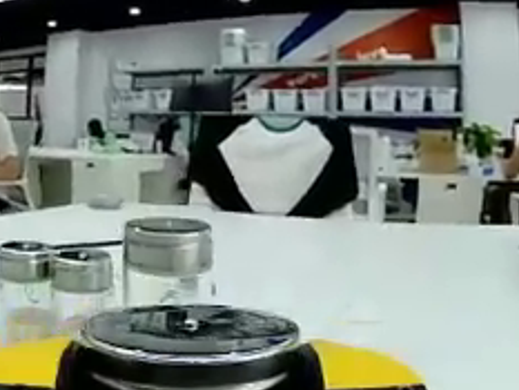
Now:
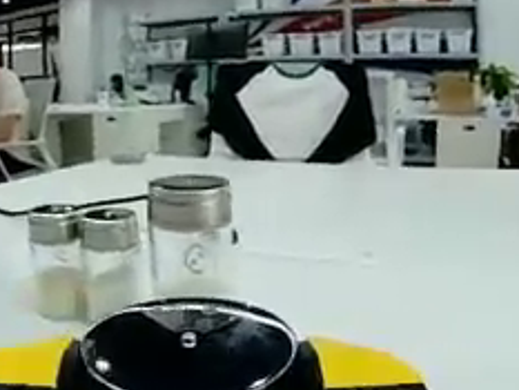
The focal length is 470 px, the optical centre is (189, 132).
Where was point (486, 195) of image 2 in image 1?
[472, 247]
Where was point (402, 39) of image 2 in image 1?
[386, 97]
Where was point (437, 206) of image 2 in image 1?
[423, 256]
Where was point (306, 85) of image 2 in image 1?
[289, 139]
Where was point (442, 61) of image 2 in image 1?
[425, 119]
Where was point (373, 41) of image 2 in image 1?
[357, 98]
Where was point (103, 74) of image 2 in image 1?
[85, 119]
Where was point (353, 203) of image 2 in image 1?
[336, 254]
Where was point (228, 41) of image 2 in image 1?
[212, 94]
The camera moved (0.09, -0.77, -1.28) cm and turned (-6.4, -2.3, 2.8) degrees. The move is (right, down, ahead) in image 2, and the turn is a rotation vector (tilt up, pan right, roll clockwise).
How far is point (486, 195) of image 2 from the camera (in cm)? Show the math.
In image 1: (472, 247)
Lens distortion: too large to triangulate
Depth by eye ~ 67.8 cm
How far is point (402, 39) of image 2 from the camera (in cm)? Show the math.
In image 1: (386, 97)
Lens distortion: too large to triangulate
Depth by eye ~ 444.7 cm
